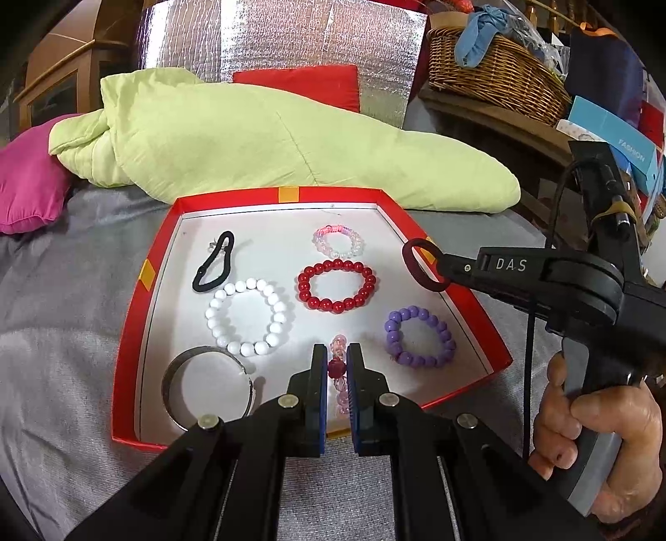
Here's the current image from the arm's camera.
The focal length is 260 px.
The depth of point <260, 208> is 28.9 centimetres.
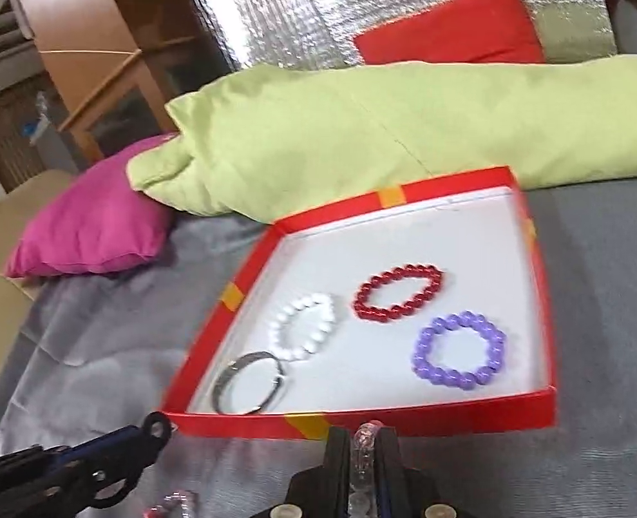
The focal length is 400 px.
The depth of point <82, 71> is 92.9 centimetres.
